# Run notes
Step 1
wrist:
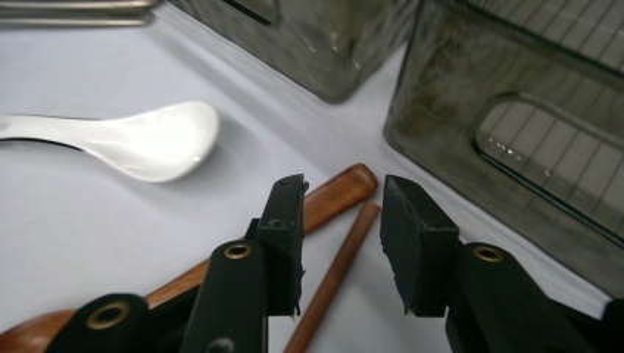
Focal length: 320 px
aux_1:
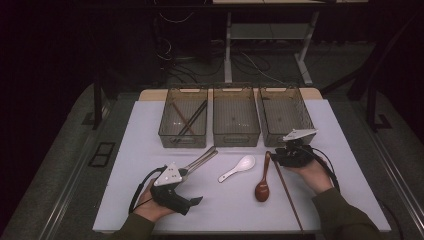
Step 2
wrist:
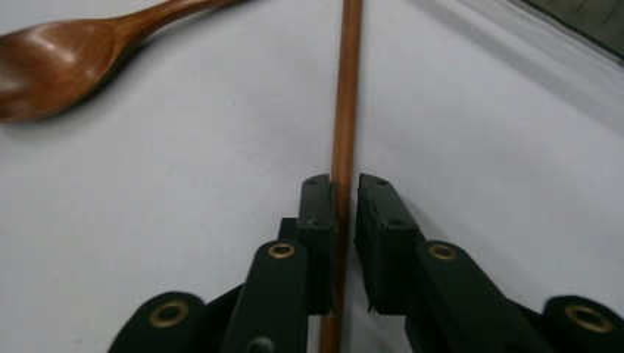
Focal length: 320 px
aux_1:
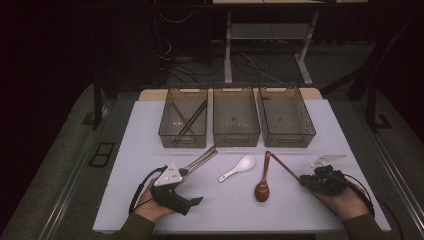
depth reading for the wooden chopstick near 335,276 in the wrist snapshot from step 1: 12.8cm
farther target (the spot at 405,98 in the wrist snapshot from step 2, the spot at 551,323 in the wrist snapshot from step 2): The spot at 405,98 in the wrist snapshot from step 2
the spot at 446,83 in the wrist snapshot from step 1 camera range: 10.1cm
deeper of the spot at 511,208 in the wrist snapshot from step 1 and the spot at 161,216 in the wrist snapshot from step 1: The spot at 161,216 in the wrist snapshot from step 1
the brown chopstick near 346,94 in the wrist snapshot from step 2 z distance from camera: 12.5cm
